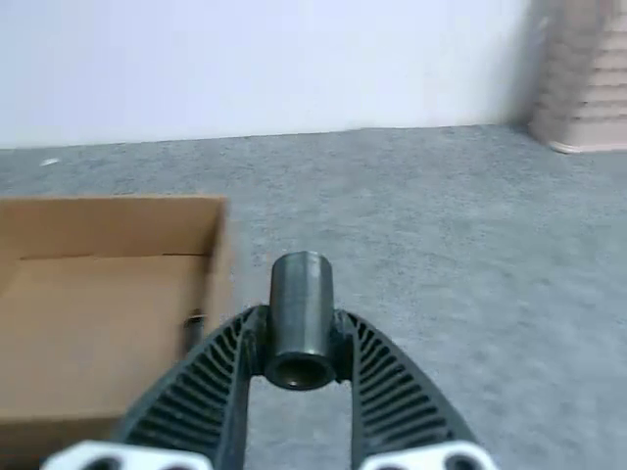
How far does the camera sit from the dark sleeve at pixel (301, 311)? 11.6 cm
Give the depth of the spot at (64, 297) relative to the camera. 28.5 cm
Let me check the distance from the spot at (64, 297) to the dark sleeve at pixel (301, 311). 23.5 cm
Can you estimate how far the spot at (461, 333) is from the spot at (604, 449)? 9.0 cm
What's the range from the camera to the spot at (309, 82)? 43.4 cm
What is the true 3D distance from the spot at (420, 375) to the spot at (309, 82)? 38.4 cm
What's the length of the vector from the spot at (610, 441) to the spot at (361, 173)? 26.9 cm
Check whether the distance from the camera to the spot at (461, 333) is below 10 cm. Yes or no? No
